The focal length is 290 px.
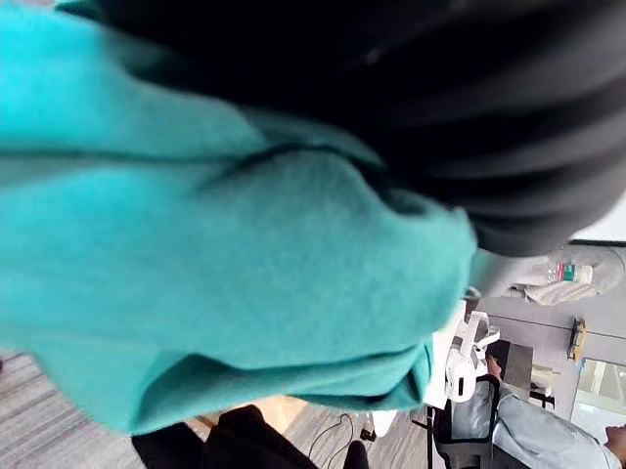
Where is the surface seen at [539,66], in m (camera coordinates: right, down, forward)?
(0.034, -0.027, 0.045)

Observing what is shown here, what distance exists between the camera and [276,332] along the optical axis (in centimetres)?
6.6

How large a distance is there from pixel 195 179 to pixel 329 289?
3.5 centimetres

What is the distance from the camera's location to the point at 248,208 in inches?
2.27

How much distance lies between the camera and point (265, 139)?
6.0cm

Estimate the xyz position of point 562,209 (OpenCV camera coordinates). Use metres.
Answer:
(0.050, -0.007, 0.061)

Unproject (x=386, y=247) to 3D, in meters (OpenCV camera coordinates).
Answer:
(0.014, 0.001, 0.061)

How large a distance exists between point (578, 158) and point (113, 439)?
87.0 centimetres

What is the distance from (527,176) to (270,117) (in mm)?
51

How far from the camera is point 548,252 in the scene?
75mm

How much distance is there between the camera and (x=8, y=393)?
0.49 metres

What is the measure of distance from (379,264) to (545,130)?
3.7 centimetres

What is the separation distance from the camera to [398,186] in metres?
0.07

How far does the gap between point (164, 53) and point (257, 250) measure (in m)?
0.04

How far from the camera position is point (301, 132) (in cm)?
6.0

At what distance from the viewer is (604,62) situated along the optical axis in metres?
0.04

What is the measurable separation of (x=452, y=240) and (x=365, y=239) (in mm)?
21

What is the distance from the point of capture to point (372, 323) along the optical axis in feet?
0.22
